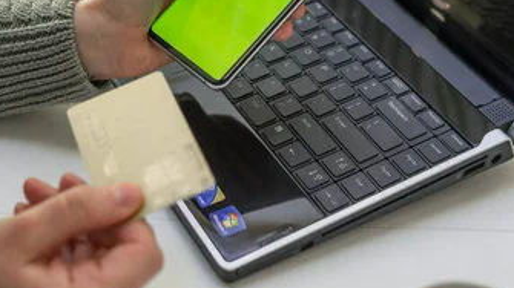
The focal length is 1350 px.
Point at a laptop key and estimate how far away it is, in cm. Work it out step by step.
Position in the image: (401, 118)
Endpoints: (381, 101), (421, 135)
Span in the image = √((421 − 381)² + (135 − 101)²) = 52 px
Physical span ≈ 3.1 cm
Depth = focal length × physical span / span in the image = 1350 × 3.1 / 52 = 80.5 cm
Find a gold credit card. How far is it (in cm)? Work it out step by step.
Position in the image: (141, 143)
Endpoints: (85, 101), (203, 190)
Span in the image = √((203 − 85)² + (190 − 101)²) = 148 px
Physical span ≈ 7.9 cm
Depth = focal length × physical span / span in the image = 1350 × 7.9 / 148 = 72.1 cm
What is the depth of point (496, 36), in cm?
82.8
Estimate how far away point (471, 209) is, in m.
0.790
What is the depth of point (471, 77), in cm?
83.4
